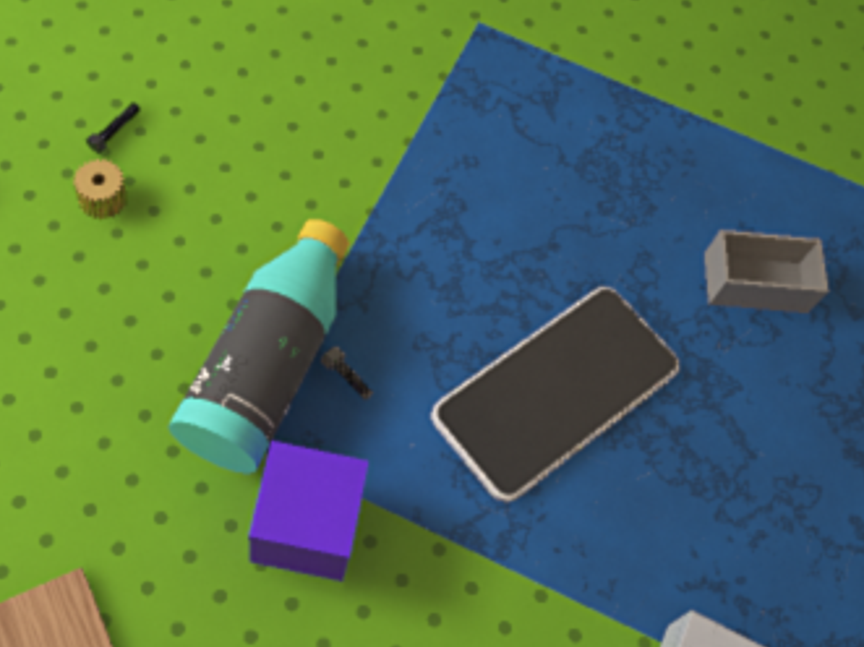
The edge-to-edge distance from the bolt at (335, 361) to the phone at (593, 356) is 3.7 centimeters.
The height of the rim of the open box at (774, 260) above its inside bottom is 2.9 centimeters.
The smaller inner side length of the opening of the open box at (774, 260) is 3.4 centimeters.
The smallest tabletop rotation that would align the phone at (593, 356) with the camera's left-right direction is 39°.
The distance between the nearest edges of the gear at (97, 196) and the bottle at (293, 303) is 10.4 centimeters.
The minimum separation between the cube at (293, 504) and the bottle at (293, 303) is 0.5 centimeters.
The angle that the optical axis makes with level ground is 63°.
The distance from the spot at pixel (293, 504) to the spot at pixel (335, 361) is 11.4 centimeters.
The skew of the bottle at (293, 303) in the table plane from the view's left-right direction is 68°.
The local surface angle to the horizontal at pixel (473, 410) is 0°.
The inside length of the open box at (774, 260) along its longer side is 6.2 centimeters.
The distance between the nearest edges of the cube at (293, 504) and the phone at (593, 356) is 6.0 centimeters.
